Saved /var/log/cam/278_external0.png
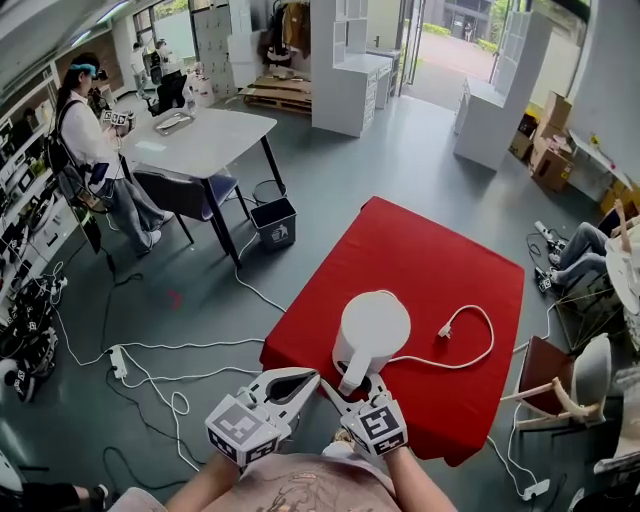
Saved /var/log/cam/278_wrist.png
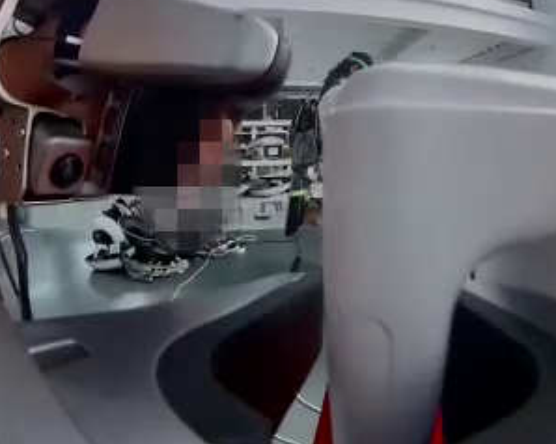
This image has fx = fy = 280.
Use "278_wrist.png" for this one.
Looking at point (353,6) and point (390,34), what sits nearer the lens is point (353,6).
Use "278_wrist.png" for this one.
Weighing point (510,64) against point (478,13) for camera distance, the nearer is point (478,13).
